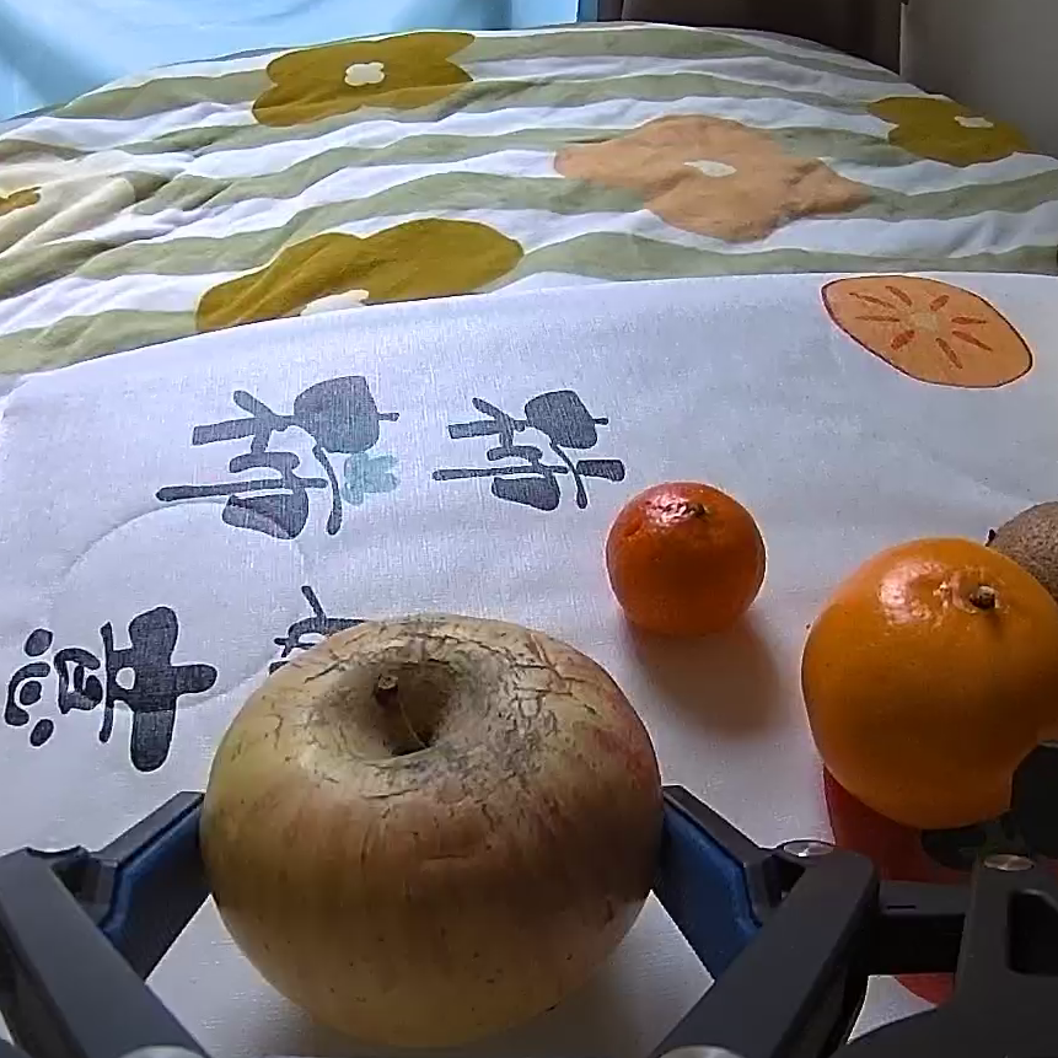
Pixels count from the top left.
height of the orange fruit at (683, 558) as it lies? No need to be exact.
0.03 meters
